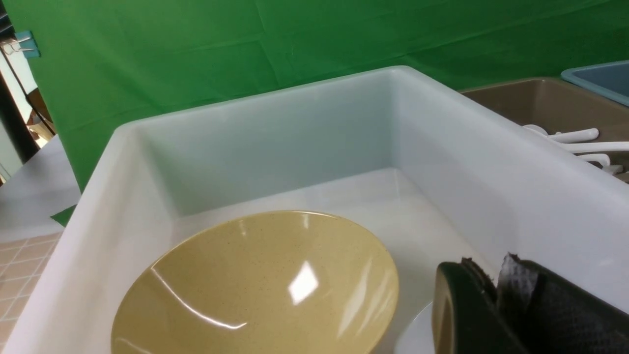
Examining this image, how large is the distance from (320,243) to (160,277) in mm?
148

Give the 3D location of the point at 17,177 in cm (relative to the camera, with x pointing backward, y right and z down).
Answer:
(-89.7, -60.1, -1.0)

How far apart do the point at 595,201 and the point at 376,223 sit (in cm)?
27.5

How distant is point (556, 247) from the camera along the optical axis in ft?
1.174

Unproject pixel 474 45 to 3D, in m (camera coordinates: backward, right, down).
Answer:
(-0.671, 0.239, -0.206)

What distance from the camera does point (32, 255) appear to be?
63.2cm

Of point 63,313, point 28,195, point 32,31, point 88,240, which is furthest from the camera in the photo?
point 28,195

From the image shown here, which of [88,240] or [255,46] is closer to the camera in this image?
[88,240]

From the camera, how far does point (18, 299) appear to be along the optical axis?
54.7cm

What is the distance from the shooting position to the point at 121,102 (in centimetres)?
61.8

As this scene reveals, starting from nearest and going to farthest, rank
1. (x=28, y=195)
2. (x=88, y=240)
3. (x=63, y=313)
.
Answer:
(x=63, y=313)
(x=88, y=240)
(x=28, y=195)

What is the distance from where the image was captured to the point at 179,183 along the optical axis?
62.0 cm

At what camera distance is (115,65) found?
23.44 inches

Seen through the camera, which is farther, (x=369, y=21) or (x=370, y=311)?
(x=369, y=21)

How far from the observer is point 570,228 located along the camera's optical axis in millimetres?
338

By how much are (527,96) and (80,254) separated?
649 mm

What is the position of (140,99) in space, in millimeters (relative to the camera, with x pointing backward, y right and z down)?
(-621, -245, -116)

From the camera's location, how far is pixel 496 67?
0.692 metres

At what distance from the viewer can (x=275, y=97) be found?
59.8 cm

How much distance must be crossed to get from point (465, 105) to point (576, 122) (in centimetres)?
25.8

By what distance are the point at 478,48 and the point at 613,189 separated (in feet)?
1.397

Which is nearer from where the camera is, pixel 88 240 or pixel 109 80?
pixel 88 240

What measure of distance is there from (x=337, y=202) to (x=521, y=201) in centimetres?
26.7
